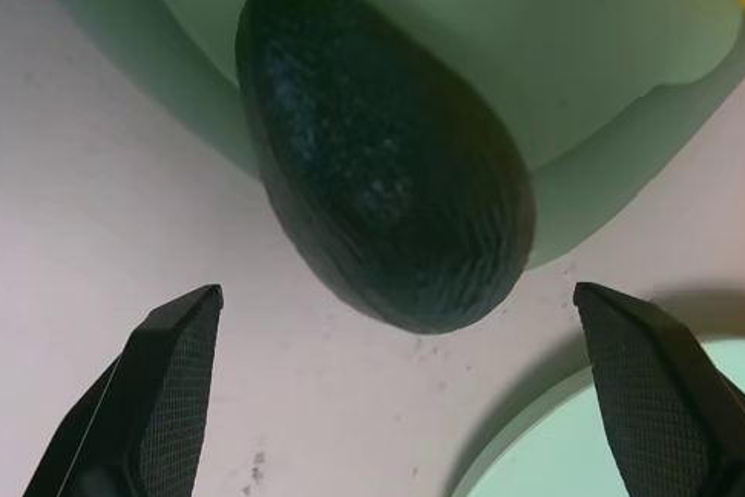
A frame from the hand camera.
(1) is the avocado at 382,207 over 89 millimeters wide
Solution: no
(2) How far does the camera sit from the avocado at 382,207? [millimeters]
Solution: 136 millimeters
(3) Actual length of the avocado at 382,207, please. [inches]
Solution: 3.8 inches
